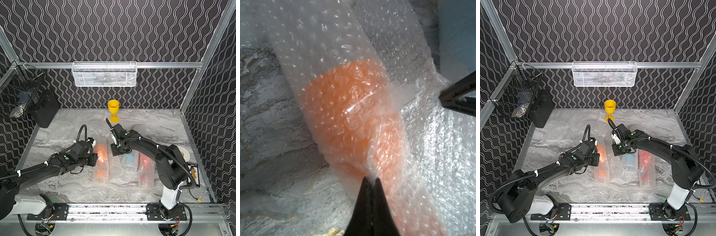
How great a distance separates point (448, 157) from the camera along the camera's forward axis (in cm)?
14.1

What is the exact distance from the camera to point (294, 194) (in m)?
0.160

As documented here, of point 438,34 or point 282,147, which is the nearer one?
point 282,147

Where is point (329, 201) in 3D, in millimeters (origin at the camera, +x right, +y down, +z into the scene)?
(-33, 92, 165)

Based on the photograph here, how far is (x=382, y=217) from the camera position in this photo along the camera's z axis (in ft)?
0.203

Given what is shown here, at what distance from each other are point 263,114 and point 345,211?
5.66 inches

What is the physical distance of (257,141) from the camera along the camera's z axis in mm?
160

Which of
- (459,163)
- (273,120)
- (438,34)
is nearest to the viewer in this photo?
(459,163)

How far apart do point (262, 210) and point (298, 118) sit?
9.4 centimetres

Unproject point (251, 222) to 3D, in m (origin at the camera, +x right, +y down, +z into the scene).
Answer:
(-0.106, 0.098, 0.151)

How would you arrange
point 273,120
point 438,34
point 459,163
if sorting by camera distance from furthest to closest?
point 438,34
point 273,120
point 459,163

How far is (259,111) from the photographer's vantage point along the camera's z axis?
16.4 centimetres

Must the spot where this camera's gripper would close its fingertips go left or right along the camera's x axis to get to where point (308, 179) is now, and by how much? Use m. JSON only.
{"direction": "left", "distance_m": 0.069}

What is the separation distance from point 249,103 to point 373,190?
0.163m

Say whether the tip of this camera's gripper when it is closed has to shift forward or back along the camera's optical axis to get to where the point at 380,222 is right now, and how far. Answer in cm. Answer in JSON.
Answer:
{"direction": "back", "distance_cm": 3.6}

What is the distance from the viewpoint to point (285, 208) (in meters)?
0.157

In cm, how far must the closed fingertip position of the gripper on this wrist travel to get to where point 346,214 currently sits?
9.7

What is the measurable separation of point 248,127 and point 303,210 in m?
0.105

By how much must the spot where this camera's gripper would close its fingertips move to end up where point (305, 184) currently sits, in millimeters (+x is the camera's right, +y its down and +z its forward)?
(-71, 24, 67)

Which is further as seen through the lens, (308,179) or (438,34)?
(438,34)

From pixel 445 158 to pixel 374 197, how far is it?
0.113 meters

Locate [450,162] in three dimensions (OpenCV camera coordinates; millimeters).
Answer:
(106, 48, 141)

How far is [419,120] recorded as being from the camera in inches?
5.82

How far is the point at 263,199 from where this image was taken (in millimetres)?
155

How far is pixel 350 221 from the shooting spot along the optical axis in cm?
6.3

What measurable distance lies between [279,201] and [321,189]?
0.140 ft

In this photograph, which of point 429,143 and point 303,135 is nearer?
point 429,143
